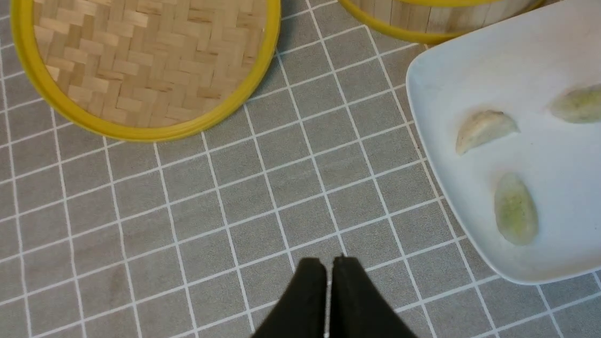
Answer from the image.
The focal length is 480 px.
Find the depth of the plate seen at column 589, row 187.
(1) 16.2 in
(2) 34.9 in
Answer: 1
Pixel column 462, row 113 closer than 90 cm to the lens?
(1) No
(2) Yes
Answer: 2
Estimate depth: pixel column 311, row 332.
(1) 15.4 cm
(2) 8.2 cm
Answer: 2
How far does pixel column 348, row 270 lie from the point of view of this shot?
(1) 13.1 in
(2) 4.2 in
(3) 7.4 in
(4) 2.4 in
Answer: 2
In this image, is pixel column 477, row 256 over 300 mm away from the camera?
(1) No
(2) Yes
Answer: 2
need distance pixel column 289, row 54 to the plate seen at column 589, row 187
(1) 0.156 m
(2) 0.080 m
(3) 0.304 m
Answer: 3
